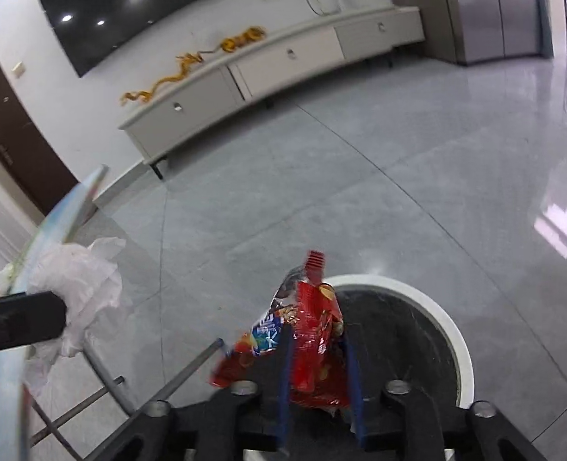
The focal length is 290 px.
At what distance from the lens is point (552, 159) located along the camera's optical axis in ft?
1.915

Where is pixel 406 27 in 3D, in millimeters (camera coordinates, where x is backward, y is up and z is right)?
(-1277, 1245, 670)

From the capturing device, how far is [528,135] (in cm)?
69.0

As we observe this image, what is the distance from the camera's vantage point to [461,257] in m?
0.528

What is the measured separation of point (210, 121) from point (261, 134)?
32.1 cm

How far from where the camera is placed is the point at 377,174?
0.818 metres

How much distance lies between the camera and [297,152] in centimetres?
107.9

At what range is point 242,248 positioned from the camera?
0.827 meters

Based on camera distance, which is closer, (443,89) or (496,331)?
(496,331)

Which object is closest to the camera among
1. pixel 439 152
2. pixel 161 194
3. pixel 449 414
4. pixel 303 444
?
pixel 449 414

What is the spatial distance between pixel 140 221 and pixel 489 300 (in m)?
1.415

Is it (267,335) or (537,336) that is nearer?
(267,335)

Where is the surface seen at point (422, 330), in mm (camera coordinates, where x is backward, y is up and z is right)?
(-262, -103, 144)

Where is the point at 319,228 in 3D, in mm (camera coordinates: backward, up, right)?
(-756, 6, 95)

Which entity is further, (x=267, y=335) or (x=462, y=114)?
(x=462, y=114)

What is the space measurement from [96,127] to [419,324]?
198.7cm

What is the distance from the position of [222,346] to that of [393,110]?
3.516 ft

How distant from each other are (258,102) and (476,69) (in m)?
1.298

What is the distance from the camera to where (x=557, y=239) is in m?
0.437

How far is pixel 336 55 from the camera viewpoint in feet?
4.442

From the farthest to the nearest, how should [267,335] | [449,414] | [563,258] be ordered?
[563,258] → [267,335] → [449,414]

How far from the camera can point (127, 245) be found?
3.920 ft

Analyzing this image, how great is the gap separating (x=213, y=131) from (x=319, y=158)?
3.106ft
